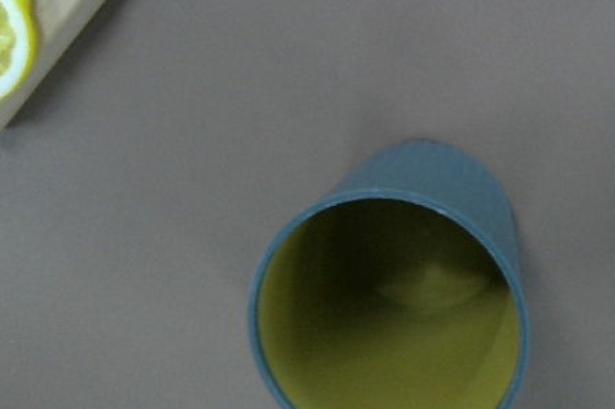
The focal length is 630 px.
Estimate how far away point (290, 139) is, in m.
0.28
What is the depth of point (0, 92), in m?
0.28
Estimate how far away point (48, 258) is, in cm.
31.1
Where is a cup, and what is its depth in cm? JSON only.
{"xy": [389, 312], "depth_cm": 26.8}
